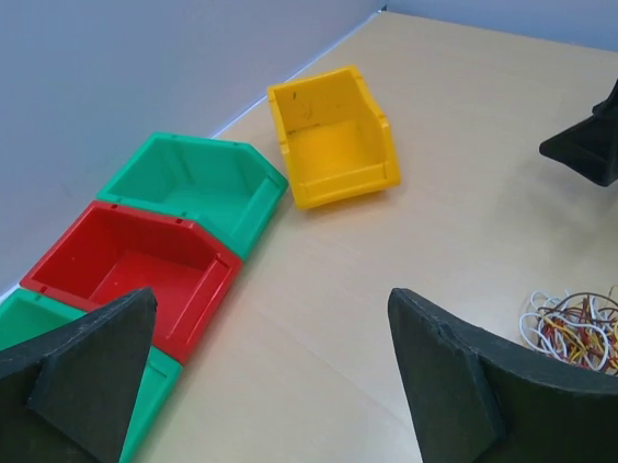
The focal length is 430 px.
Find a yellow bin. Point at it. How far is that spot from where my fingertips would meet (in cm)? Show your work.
Where the fingertips would meet: pixel (271, 295), depth ≈ 14.9 cm
Yellow bin: pixel (334, 136), depth ≈ 58.4 cm
Forward = object depth - fingertip depth = 58.4 - 14.9 = 43.5 cm
Right of the fingertips ≈ 6.9 cm
Down from the fingertips ≈ -17.0 cm
Straight-line distance = sqrt(forward^2 + right^2 + down^2) = sqrt(43.5^2 + 6.9^2 + (-17.0)^2) = 47.2 cm
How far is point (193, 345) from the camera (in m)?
0.398
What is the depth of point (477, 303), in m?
0.396
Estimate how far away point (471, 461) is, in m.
0.086
